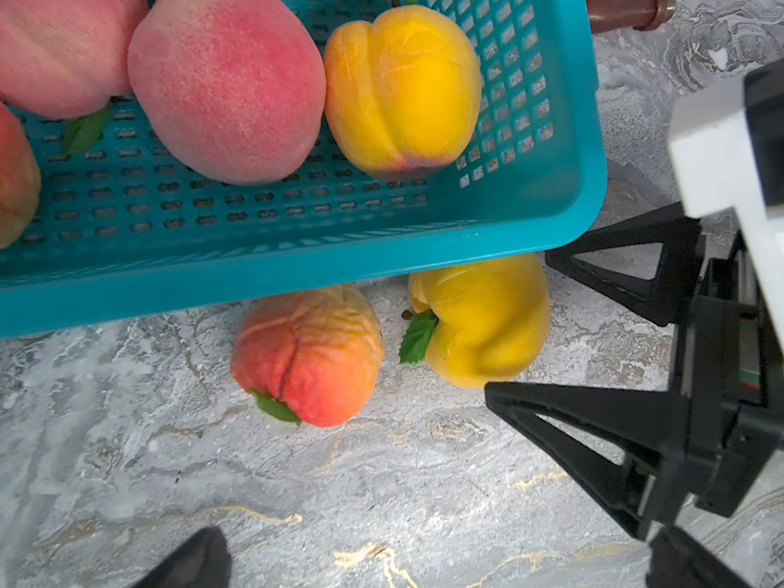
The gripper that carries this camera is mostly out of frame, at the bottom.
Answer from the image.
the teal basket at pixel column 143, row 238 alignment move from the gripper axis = Left 0.152 m and up 0.014 m.
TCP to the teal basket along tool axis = 0.152 m.
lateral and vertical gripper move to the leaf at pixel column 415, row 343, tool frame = Left 0.013 m and down 0.025 m.
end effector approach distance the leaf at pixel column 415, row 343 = 0.121 m.
